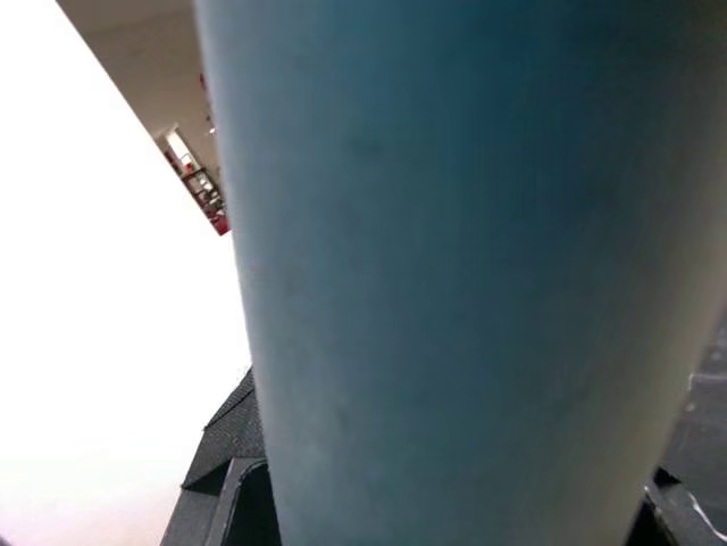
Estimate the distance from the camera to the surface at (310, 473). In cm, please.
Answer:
5.9 cm.
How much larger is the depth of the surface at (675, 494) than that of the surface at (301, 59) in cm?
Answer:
2.2 cm.
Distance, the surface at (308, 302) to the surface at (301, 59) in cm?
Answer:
2.4 cm.
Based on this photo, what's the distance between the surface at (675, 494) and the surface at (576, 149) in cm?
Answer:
5.4 cm.
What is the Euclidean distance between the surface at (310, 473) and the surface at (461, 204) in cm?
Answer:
4.0 cm.
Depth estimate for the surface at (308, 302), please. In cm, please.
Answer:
4.9 cm.
